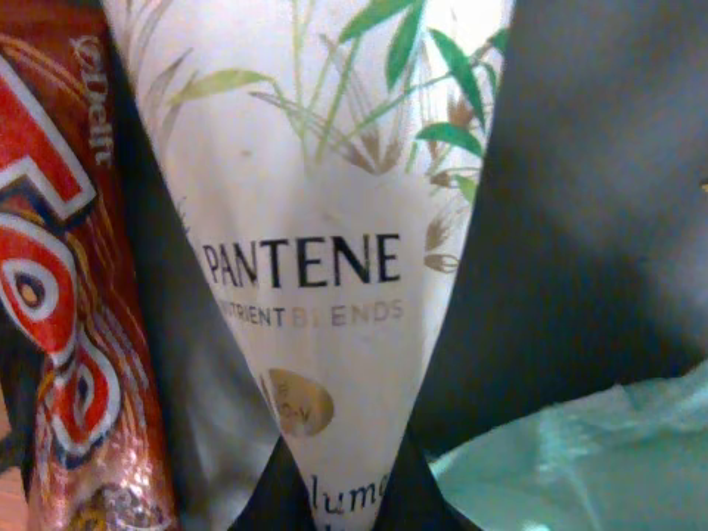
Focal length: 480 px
**Question:** How far from the camera would you say pixel (586, 109) is in centimeters?
**Answer:** 9.2cm

**Question:** distance from camera to pixel (238, 499) in centimeters?
**Answer:** 14.1cm

**Question:** What's the distance from my viewpoint to pixel (419, 251) in centimeters?
**Answer:** 6.7cm

**Question:** What's the camera depth reading for pixel (686, 89) in centimeters?
**Answer:** 8.7cm

**Question:** Pixel (213, 328): more than 20cm from the lens or not? Yes or no?
**Answer:** no

